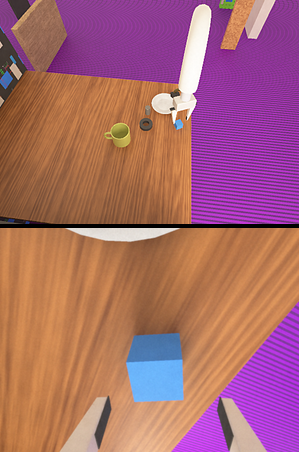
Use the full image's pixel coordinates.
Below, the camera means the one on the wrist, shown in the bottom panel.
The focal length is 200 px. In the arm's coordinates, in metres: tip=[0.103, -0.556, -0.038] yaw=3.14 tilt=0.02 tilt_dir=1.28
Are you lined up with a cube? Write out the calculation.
Cube: pixel (156, 368)
Spot straight below the gripper: (164, 385)
Offset right in the image ≈ -0.005 m
Offset up in the image ≈ 0.013 m
Image right, in the arm's axes = (cos(yaw), sin(yaw)) = (cos(3.14), sin(3.14)) = (-1.000, 0.002)
Image up, in the arm's axes = (-sin(yaw), cos(yaw)) = (-0.002, -1.000)
Move = offset right × image right + offset up × image up = -0.005 × (-1.000, 0.002) + 0.013 × (-0.002, -1.000) = (0.005, -0.013) m
New position = tip + move = (0.103, -0.556) + (0.005, -0.013) = (0.108, -0.569) m
Distance to move = √(0.005² + (-0.013)²) = 0.014 m
Lined up (within 0.02 m)? 0.014 < 0.02, so yes
